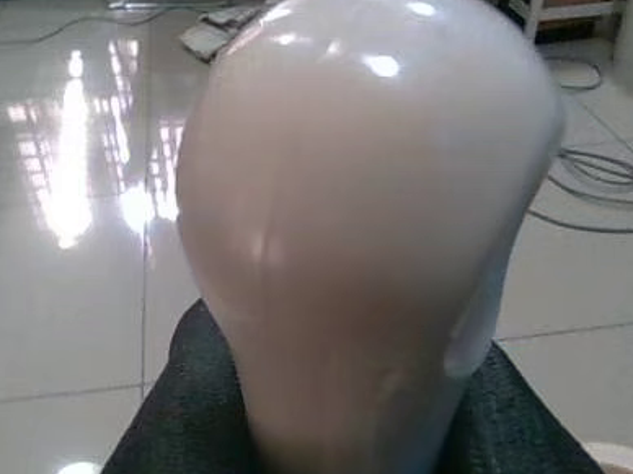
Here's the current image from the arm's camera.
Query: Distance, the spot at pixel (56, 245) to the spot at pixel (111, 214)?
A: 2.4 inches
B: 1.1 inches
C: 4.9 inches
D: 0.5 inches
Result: C
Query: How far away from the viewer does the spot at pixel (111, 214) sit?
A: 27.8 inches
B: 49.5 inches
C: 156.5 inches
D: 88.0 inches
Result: B
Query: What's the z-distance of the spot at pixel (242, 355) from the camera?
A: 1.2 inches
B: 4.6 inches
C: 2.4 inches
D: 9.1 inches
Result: C
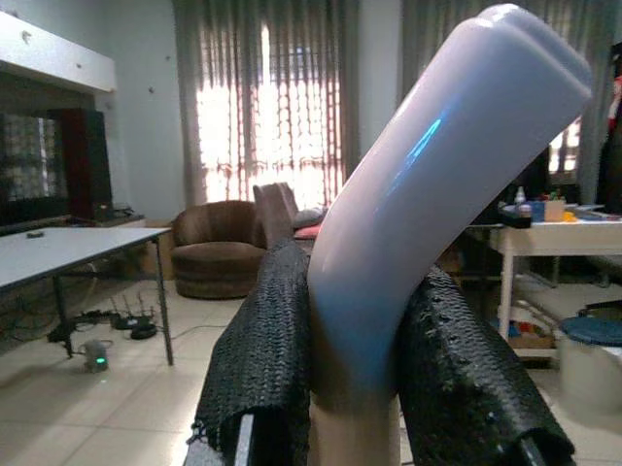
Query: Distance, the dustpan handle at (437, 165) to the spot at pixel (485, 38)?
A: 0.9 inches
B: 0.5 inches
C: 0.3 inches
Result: A
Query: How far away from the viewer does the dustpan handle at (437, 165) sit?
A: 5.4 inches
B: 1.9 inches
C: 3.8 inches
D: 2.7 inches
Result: D
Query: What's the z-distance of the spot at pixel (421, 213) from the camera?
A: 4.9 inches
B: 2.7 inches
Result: B
